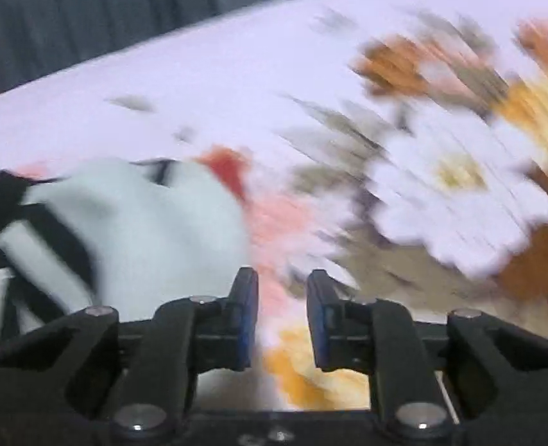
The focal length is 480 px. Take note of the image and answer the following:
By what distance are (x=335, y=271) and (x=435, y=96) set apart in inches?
6.92

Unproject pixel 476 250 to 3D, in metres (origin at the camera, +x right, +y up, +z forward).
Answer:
(0.107, -0.017, 0.235)

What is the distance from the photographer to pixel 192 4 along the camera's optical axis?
1376 mm

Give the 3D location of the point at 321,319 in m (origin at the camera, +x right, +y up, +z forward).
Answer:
(0.011, -0.022, 0.106)

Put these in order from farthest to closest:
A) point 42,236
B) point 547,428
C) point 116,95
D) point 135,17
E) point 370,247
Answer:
point 135,17 → point 116,95 → point 42,236 → point 370,247 → point 547,428

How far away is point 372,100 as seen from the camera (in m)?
0.348

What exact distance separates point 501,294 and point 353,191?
0.111 m

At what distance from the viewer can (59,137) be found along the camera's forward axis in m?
0.389

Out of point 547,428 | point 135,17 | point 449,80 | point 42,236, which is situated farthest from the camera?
point 135,17

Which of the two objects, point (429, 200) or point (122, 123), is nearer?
point (429, 200)

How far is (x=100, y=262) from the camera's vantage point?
0.273 m

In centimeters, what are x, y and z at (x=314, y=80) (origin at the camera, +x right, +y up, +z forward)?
(3.4, 11.9, 38.3)

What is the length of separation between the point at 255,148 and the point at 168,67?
7.16 inches

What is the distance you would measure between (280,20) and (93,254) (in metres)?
0.340

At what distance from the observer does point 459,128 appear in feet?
1.008

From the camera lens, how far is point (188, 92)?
40.6 cm

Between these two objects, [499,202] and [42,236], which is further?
[42,236]

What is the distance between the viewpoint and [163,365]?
2.94 inches

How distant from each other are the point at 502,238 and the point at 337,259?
0.299ft

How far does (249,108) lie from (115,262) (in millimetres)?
169

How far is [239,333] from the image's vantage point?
0.326 ft

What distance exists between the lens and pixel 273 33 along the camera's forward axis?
0.465 metres

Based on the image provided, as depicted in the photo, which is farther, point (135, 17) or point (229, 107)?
point (135, 17)
